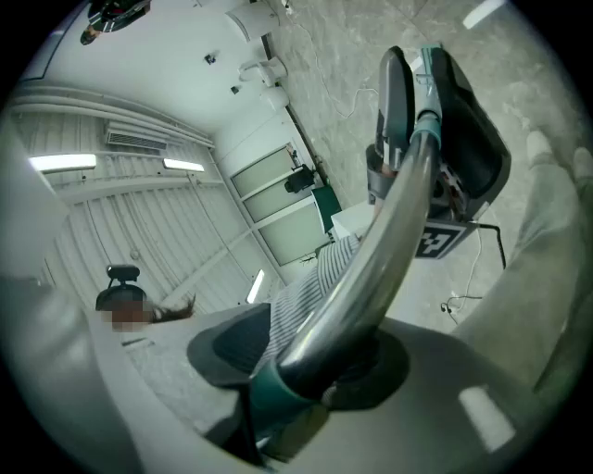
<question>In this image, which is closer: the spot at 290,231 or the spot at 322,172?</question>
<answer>spot at 322,172</answer>
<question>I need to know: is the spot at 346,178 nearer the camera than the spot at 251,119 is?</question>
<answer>Yep.</answer>
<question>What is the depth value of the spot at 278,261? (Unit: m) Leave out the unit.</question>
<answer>4.78</answer>
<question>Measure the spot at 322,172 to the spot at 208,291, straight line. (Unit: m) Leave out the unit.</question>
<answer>3.80</answer>
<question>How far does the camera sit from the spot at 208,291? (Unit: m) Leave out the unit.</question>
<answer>2.24</answer>
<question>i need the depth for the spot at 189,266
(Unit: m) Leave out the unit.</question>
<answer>2.08</answer>
